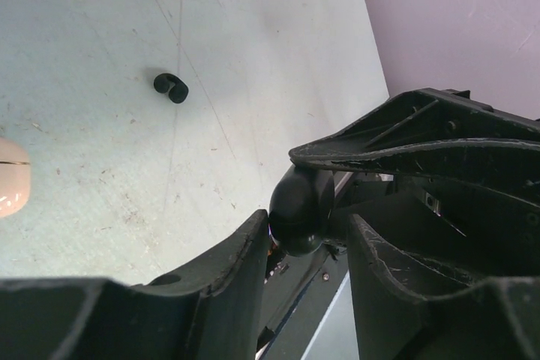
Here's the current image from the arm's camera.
A hand reaching in from which edge of the photo is more likely to knock the glossy black earbud at (171, 86), left or right?
left
To back off from the glossy black earbud at (171, 86), should the gripper head left or right in the camera's view?
right
